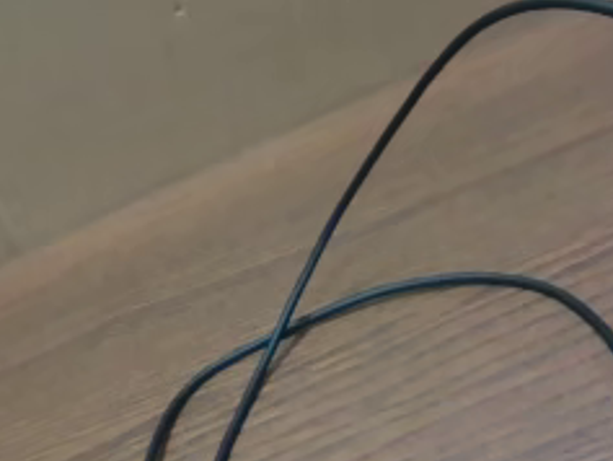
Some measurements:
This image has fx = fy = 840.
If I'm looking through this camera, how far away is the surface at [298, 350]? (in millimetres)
approx. 418 millimetres

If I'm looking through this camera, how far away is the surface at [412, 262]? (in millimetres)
approx. 446 millimetres

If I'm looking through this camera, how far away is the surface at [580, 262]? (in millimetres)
approx. 404 millimetres

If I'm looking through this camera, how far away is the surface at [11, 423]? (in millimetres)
approx. 447 millimetres

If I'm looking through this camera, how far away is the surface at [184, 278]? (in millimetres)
approx. 511 millimetres

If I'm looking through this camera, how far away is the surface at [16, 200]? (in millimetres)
approx. 621 millimetres

